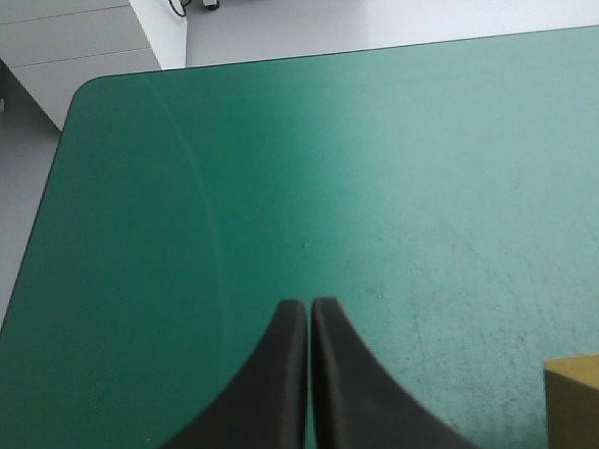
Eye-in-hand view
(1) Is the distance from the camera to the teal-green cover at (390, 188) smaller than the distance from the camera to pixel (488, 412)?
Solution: no
